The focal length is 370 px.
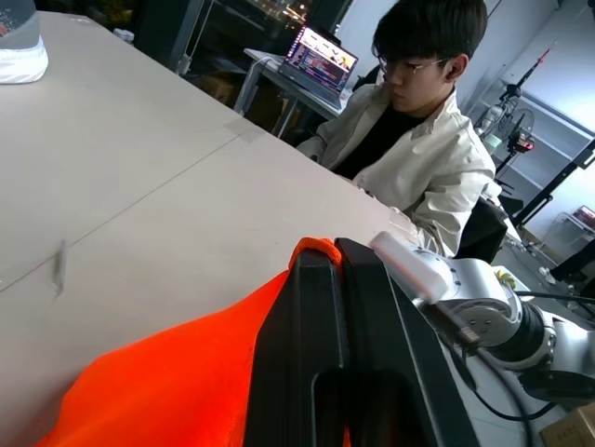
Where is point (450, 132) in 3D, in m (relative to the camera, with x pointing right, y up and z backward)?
(0.348, 0.210, -0.841)

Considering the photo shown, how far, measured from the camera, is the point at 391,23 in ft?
2.384

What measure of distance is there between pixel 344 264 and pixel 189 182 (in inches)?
15.46

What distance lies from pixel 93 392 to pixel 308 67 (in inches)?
64.01

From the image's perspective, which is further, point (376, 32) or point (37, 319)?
point (376, 32)

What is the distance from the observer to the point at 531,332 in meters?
0.294

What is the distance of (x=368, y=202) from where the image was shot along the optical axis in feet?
2.370

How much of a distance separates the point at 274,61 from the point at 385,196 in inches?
38.83

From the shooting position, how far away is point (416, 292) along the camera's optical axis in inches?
9.80

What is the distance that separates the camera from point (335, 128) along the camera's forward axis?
110.5 cm

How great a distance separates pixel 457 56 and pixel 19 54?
737 millimetres

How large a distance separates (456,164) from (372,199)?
245 mm

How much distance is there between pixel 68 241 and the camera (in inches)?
11.34

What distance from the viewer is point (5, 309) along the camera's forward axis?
22.6 centimetres

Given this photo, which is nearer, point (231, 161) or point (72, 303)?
point (72, 303)

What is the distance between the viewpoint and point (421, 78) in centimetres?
77.4

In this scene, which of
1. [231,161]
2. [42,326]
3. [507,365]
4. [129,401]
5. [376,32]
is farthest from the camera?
[376,32]

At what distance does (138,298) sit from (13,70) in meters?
0.316

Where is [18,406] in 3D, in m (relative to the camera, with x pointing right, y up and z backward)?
(-0.148, -0.097, -0.191)

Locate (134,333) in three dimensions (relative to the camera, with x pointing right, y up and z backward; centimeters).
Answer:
(-11.7, -7.8, -25.8)

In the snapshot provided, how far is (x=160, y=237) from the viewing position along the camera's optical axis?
344 millimetres

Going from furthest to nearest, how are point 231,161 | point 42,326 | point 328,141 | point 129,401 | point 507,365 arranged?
1. point 328,141
2. point 231,161
3. point 507,365
4. point 42,326
5. point 129,401
